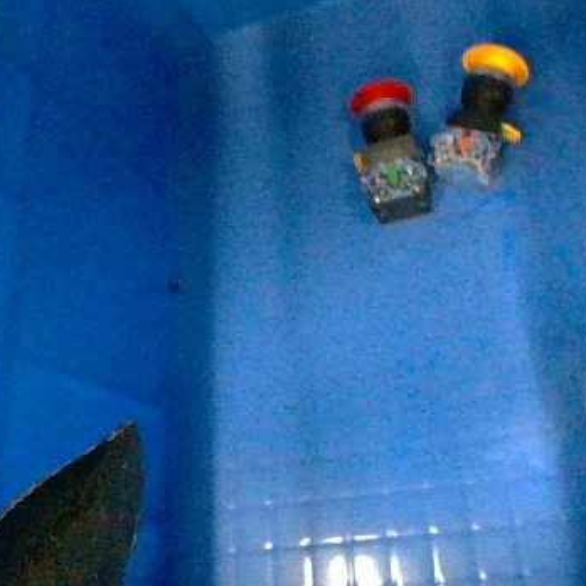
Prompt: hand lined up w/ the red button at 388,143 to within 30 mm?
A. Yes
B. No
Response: B

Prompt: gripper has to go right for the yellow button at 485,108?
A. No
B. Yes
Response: B

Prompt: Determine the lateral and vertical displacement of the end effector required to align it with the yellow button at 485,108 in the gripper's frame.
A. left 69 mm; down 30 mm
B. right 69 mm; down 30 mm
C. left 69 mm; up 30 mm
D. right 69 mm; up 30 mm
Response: B

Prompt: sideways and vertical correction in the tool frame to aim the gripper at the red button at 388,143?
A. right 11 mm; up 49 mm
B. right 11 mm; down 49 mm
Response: B

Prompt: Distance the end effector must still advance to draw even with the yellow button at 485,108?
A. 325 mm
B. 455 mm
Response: A

